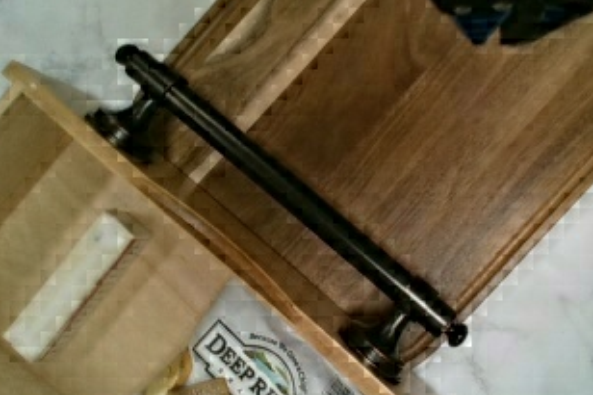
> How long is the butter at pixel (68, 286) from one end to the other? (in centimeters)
11.9 centimeters
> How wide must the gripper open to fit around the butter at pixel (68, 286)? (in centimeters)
3.0 centimeters
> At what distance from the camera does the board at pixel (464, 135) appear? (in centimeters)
45.2 centimeters
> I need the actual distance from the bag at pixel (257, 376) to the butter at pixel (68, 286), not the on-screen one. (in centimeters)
15.1 centimeters
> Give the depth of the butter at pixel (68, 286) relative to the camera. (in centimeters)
42.7 centimeters
